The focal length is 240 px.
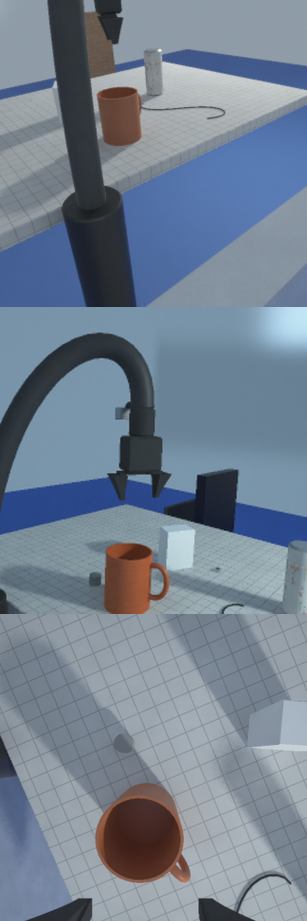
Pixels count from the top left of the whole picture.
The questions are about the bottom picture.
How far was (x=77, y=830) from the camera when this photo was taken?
350mm

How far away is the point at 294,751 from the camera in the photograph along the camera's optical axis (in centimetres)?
33.3

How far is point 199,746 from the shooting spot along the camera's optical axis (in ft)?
1.106

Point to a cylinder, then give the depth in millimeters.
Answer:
(124, 743), 320 millimeters

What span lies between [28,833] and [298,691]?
93.4 cm

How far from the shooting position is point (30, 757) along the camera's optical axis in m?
0.347

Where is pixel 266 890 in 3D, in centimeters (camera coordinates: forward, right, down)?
(34.4, 16.1, 17.4)

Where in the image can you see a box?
(301, 726)

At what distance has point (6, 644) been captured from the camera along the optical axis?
1.115 ft

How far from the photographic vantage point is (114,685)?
1.106 feet

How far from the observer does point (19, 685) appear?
13.47 inches

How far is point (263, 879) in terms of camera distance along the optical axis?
343 mm

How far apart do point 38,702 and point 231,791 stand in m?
0.297

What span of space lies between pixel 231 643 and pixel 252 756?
0.159 metres

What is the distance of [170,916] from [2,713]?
0.371m

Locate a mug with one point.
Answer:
[142,836]

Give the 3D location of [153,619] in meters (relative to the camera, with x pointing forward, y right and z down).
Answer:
(0.331, 0.000, -0.203)
